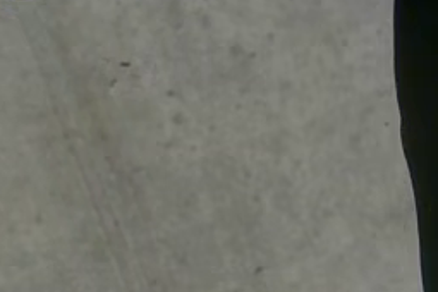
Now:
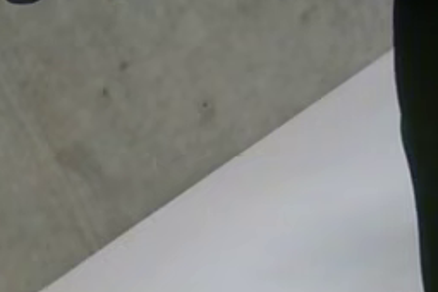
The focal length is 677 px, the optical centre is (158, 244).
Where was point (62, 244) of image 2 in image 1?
out of view
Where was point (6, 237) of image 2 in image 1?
out of view
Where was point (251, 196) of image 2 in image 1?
out of view
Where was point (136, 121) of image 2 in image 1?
out of view
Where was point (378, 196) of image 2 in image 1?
out of view
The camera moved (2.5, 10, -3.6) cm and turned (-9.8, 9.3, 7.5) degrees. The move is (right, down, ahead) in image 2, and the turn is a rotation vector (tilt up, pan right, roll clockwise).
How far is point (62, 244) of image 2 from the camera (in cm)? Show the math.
In image 1: out of view, so can't triangulate
Depth by eye ≈ 77.1 cm
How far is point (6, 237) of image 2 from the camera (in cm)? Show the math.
In image 1: out of view, so can't triangulate
Depth by eye ≈ 73.9 cm
